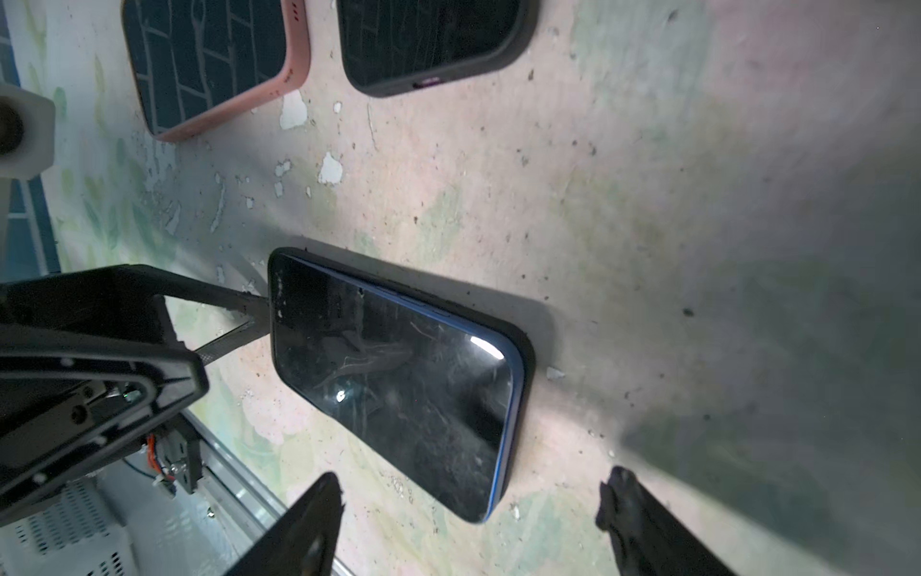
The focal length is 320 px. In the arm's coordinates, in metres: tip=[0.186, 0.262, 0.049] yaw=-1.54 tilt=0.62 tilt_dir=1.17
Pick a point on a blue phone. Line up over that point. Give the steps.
Blue phone: pixel (417, 377)
Going straight down, the gripper lands at: (503, 438)
Offset right in the picture ≈ -0.037 m
Offset up in the picture ≈ 0.014 m
Picture right, in the arm's axes = (cos(yaw), sin(yaw)) = (cos(-1.54), sin(-1.54)) = (0.031, -1.000)
Picture up, in the arm's axes = (-sin(yaw), cos(yaw)) = (1.000, 0.031)
Move = offset right * picture right + offset up * picture up = -0.037 * (0.031, -1.000) + 0.014 * (1.000, 0.031) = (0.013, 0.037) m
Goal = tip + move = (0.186, 0.262) + (0.013, 0.037) = (0.199, 0.299) m
Distance to move = sqrt(0.013^2 + 0.037^2) = 0.039 m
Lined up already (within 0.02 m)? 0.039 >= 0.02, so no
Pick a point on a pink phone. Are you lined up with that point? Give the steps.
Pink phone: pixel (218, 54)
Going straight down, the gripper lands at: (503, 438)
Offset right in the picture ≈ -0.153 m
Offset up in the picture ≈ 0.144 m
Picture right, in the arm's axes = (cos(yaw), sin(yaw)) = (cos(-1.54), sin(-1.54)) = (0.031, -1.000)
Picture up, in the arm's axes = (-sin(yaw), cos(yaw)) = (1.000, 0.031)
Move = offset right * picture right + offset up * picture up = -0.153 * (0.031, -1.000) + 0.144 * (1.000, 0.031) = (0.139, 0.157) m
Goal = tip + move = (0.186, 0.262) + (0.139, 0.157) = (0.325, 0.419) m
Distance to move = sqrt(0.139^2 + 0.157^2) = 0.210 m
Lined up (within 0.02 m)? 0.210 >= 0.02, so no
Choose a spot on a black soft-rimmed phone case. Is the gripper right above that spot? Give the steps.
Black soft-rimmed phone case: pixel (395, 37)
Going straight down, the gripper lands at: (503, 438)
Offset right in the picture ≈ -0.044 m
Offset up in the picture ≈ 0.128 m
Picture right, in the arm's axes = (cos(yaw), sin(yaw)) = (cos(-1.54), sin(-1.54)) = (0.031, -1.000)
Picture up, in the arm's axes = (-sin(yaw), cos(yaw)) = (1.000, 0.031)
Move = offset right * picture right + offset up * picture up = -0.044 * (0.031, -1.000) + 0.128 * (1.000, 0.031) = (0.127, 0.048) m
Goal = tip + move = (0.186, 0.262) + (0.127, 0.048) = (0.313, 0.310) m
Distance to move = sqrt(0.127^2 + 0.048^2) = 0.136 m
Lined up (within 0.02 m)? 0.136 >= 0.02, so no
